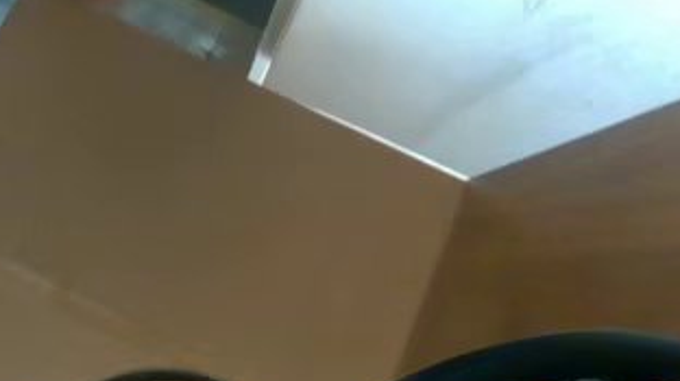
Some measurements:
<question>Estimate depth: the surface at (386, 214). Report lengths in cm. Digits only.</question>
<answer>113.4</answer>
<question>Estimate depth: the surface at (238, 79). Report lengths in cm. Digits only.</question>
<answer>112.1</answer>
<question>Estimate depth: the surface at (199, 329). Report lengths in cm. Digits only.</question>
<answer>103.5</answer>
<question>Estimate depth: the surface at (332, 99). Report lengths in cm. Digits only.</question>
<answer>106.6</answer>
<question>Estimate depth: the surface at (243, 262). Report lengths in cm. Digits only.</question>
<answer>106.8</answer>
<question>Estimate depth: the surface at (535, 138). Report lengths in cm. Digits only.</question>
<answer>90.9</answer>
